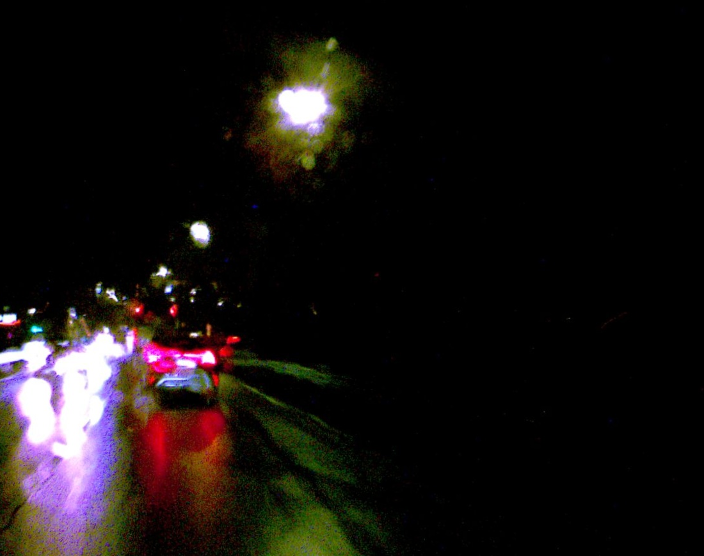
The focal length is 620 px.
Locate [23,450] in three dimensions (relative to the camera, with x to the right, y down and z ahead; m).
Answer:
(-4.13, 2.18, 7.14)

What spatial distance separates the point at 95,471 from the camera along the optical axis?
6278 mm

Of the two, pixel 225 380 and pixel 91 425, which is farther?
pixel 225 380

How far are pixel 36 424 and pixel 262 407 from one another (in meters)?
4.32

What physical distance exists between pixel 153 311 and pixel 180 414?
68.5 feet

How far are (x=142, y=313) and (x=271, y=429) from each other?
24.6 metres

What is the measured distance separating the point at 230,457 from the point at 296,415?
12.5 ft

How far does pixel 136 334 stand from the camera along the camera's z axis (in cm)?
3177

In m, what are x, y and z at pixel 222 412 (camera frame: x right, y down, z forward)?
(-2.65, 2.79, 12.83)

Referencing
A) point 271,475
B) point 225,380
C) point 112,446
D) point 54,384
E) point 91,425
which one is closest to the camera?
point 271,475

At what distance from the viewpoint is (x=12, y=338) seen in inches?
1849

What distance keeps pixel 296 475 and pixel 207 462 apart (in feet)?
3.41

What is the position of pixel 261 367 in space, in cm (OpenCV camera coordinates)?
(-356, 356, 2509)

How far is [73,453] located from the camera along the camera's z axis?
7.18m

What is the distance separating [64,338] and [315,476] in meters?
15.9

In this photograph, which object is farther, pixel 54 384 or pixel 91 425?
pixel 54 384

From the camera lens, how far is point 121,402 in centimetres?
1219

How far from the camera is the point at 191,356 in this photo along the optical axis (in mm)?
12853

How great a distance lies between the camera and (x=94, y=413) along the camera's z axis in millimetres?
10671

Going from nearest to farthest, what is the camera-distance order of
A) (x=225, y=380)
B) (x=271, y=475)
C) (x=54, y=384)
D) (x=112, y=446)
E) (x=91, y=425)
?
(x=271, y=475)
(x=112, y=446)
(x=91, y=425)
(x=225, y=380)
(x=54, y=384)

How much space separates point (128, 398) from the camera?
12247 millimetres

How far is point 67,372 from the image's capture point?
19.5 metres
